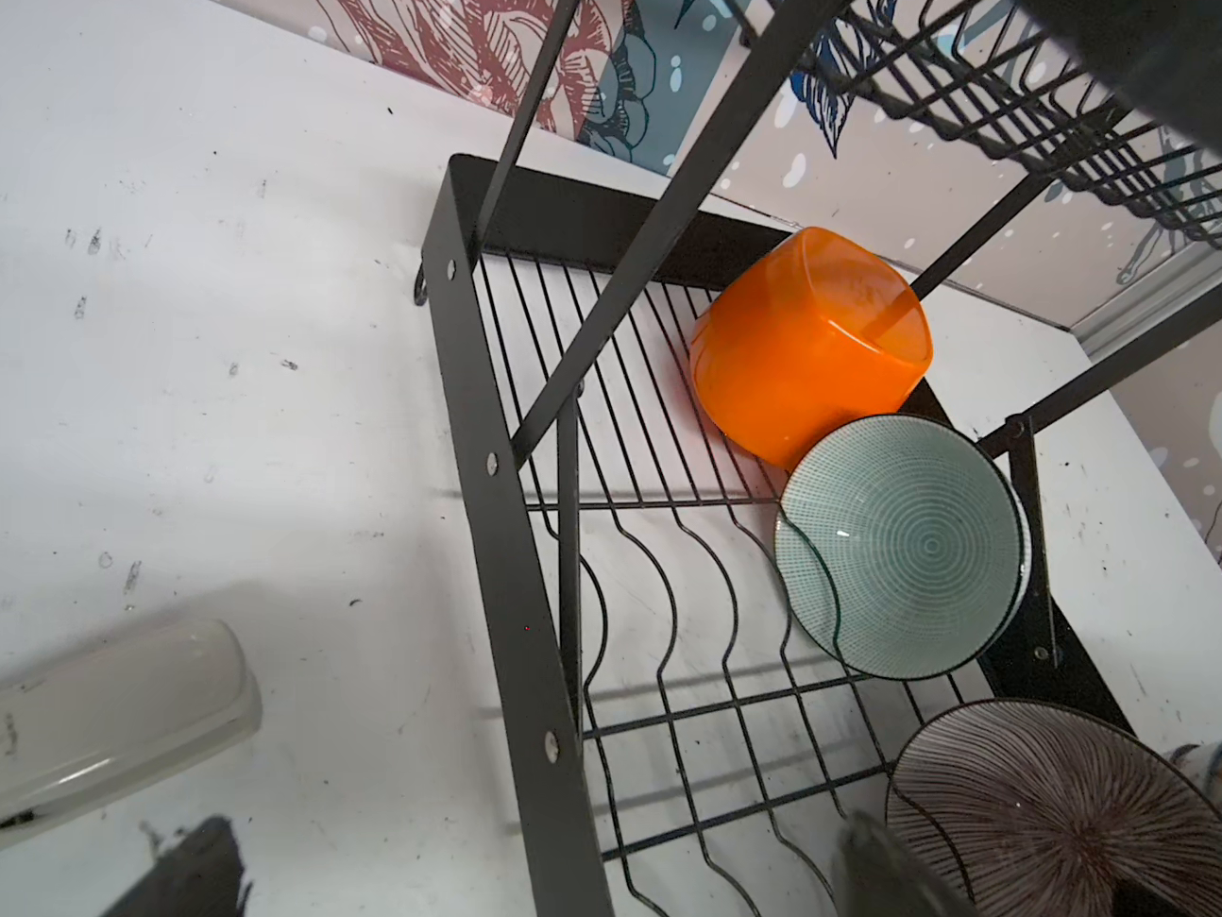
In terms of the image's left and right, which way does the green patterned bowl at 899,525 go to reach the dish rack at 698,741? Left.
Can you confirm whether the orange bowl at 811,348 is wider than 0.086 m? Write 1 for yes and 0 for no. 1
hey, quick one: which side does the orange bowl at 811,348 need to scoot toward to be centred horizontally in the picture? Left.
To get to the green patterned bowl at 899,525, does the dish rack at 698,741 need to travel up or down in the frame? Up.
